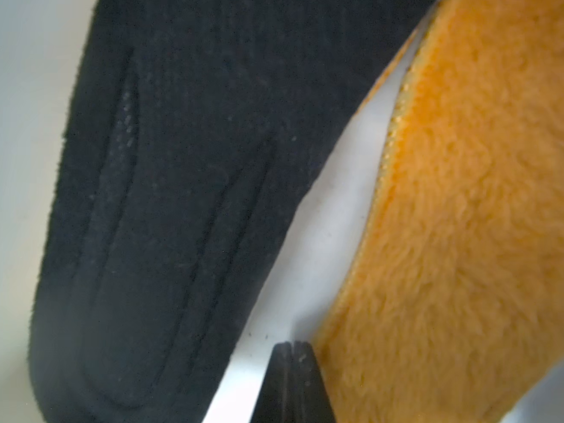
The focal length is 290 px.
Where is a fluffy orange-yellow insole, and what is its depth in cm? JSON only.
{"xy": [526, 230], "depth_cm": 7.8}
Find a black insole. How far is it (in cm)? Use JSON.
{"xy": [241, 46], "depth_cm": 7.0}
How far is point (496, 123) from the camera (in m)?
0.07
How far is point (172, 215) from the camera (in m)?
0.08
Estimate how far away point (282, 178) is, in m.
0.08
